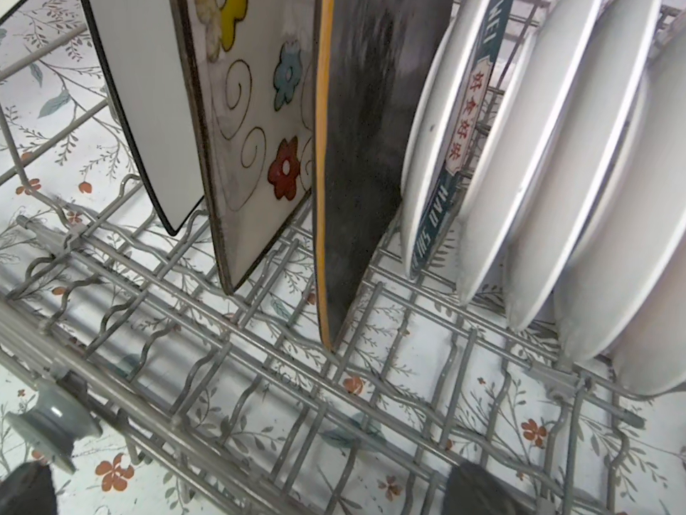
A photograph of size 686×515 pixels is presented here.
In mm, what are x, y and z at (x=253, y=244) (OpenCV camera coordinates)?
(-54, -7, 278)

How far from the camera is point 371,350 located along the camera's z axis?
290mm

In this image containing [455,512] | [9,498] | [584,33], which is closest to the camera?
[9,498]

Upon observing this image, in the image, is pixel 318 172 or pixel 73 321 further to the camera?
pixel 73 321

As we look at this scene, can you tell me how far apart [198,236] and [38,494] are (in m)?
0.237

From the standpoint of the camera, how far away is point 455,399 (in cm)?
27.1

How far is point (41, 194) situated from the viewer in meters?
0.299

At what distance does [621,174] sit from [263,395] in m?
0.186

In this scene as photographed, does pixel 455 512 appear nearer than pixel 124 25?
Yes

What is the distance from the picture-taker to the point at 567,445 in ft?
0.941

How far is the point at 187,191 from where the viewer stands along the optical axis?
0.934 ft

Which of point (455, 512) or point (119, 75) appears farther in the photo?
point (119, 75)

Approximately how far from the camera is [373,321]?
30.2cm

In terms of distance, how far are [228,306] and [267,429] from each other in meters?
0.071

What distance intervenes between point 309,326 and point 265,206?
7.2 centimetres

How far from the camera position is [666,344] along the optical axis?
0.223 meters

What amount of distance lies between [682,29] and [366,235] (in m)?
0.152

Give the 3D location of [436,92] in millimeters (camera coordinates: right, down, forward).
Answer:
(38, -66, 211)

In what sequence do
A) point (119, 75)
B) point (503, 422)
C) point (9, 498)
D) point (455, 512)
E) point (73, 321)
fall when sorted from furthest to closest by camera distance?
1. point (503, 422)
2. point (73, 321)
3. point (119, 75)
4. point (455, 512)
5. point (9, 498)

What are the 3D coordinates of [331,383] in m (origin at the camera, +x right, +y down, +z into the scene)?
(-0.009, 0.062, 0.263)

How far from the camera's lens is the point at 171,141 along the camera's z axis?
0.859 feet

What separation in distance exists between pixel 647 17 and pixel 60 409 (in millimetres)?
249

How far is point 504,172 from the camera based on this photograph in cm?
22.0
